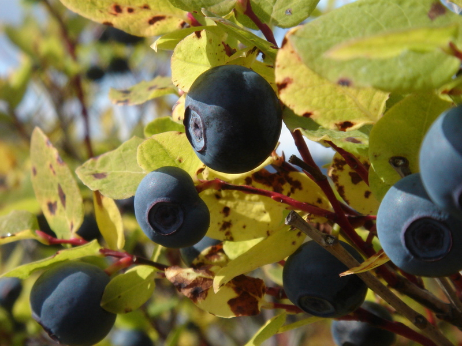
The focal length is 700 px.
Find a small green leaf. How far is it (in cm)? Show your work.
Position in the image: (55, 186)
Endpoints: (35, 128), (70, 236)
Span in the image = sqrt((70 - 35)^2 + (236 - 128)^2) = 114 px
Actual span ≈ 1.3 cm
Distance = focal length * actual span / span in the image = 700 * 1.3 / 114 = 8.0 cm
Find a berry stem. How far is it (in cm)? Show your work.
Position in the image: (265, 193)
Endpoints: (200, 180), (334, 214)
Span in the image = sqrt((334 - 200)^2 + (214 - 180)^2) = 138 px
Actual span ≈ 1.3 cm
Distance = focal length * actual span / span in the image = 700 * 1.3 / 138 = 6.6 cm
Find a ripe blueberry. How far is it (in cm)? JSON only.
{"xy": [232, 118], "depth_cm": 5.6}
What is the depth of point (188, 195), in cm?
6.2
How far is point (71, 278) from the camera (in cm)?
7.1
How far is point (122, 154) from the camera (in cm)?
7.1
